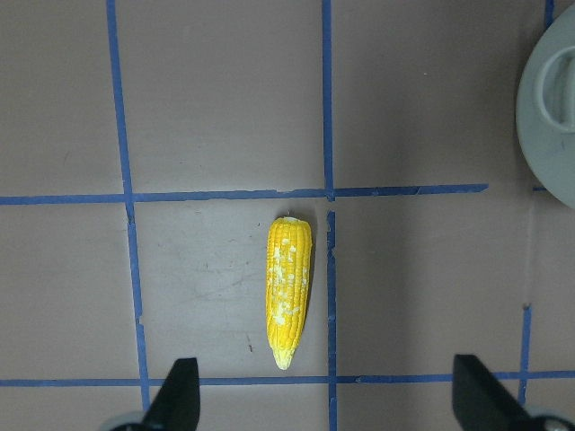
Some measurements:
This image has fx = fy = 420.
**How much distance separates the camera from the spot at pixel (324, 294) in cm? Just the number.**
50.2

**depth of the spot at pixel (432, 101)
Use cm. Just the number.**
46.3

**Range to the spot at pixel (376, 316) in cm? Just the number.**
50.5

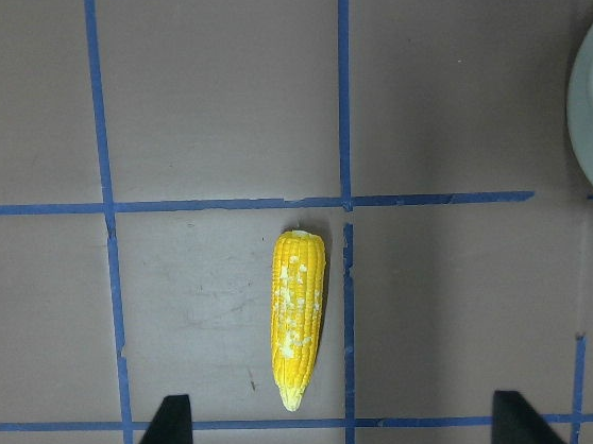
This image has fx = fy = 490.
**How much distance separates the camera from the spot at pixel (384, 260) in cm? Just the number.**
48.9

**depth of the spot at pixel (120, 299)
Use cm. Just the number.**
50.2

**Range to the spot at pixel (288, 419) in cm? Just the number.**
51.8

